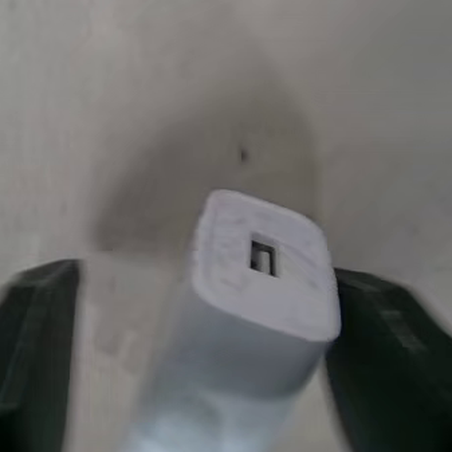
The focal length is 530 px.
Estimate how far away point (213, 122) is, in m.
0.102
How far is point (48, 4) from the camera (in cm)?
9.6
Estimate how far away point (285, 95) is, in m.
0.098
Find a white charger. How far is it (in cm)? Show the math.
Location: (255, 323)
Edges: (169, 340), (303, 386)
Span in pixels = √((303 − 169)² + (386 − 340)²) = 142 px
True span ≈ 2.2 cm
Depth = focal length × true span / span in pixels = 530 × 2.2 / 142 = 8.2 cm
